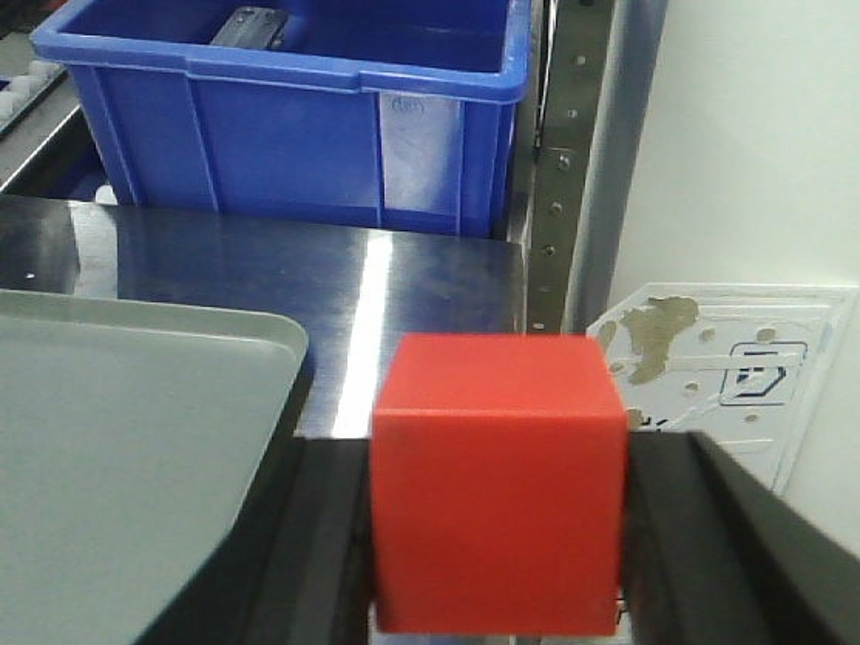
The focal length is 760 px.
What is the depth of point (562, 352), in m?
0.113
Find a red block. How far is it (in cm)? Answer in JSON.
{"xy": [499, 443], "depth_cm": 9.4}
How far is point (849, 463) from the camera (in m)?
1.030
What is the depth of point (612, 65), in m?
0.852
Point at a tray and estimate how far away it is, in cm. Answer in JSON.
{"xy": [142, 406], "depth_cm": 42.2}
